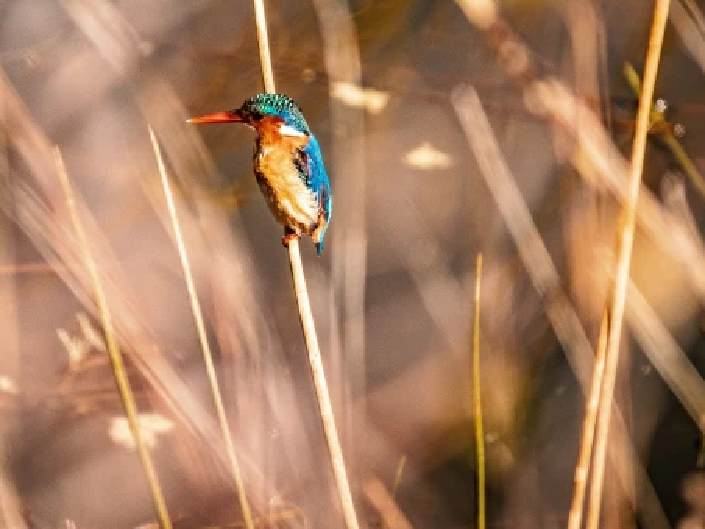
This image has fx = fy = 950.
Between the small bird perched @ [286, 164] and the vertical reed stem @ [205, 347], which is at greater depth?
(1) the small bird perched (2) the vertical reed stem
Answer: 2
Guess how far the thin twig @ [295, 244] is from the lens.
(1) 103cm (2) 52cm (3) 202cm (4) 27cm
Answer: 2
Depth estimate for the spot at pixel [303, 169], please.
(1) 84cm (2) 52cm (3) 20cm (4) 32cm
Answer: 2
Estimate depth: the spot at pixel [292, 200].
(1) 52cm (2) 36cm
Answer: 1
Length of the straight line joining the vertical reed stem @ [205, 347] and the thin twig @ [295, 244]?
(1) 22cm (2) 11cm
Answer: 2
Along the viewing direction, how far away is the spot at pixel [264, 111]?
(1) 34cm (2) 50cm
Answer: 2
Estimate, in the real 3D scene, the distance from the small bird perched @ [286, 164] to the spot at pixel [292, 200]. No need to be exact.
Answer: 2cm
